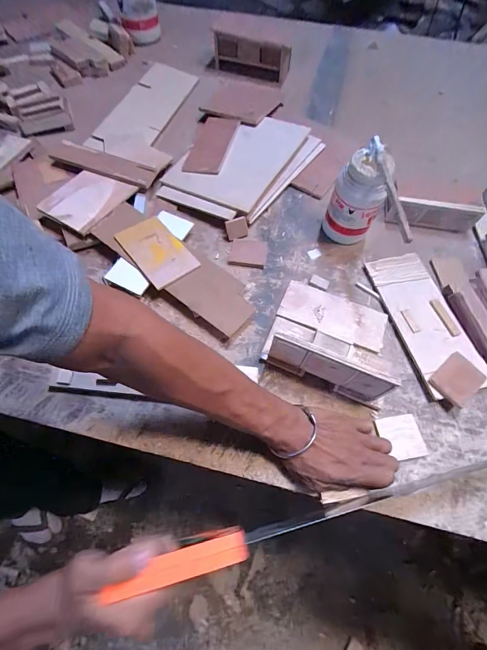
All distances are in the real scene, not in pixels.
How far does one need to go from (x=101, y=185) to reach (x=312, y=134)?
42.3 cm

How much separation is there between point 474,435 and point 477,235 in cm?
35.5

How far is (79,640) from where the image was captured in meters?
0.852

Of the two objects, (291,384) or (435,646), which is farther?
(435,646)

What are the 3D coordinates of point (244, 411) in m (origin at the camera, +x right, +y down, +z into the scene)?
(0.001, 0.087, 0.310)

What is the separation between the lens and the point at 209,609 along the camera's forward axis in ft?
2.890

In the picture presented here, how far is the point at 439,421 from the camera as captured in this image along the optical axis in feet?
1.367

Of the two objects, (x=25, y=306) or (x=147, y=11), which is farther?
(x=147, y=11)

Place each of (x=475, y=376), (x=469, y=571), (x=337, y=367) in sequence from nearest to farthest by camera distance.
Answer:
(x=337, y=367), (x=475, y=376), (x=469, y=571)

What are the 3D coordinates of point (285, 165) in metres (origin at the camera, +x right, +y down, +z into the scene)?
(0.080, -0.303, 0.587)

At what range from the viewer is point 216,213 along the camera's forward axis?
0.543 metres

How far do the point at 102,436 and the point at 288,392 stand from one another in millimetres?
248

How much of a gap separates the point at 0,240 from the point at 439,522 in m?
0.497

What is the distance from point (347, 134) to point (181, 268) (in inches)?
18.80

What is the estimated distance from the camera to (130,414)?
40.3 cm

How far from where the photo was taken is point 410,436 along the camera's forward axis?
402 millimetres

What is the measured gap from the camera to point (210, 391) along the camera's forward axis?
0.279m

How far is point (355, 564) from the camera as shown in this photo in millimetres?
955

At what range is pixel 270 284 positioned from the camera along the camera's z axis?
0.502m

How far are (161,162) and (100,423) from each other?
1.525ft

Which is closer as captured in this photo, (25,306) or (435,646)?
(25,306)

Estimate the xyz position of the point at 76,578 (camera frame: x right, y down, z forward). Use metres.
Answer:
(-0.137, 0.207, 0.253)

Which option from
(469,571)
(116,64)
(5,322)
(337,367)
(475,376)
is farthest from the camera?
(469,571)
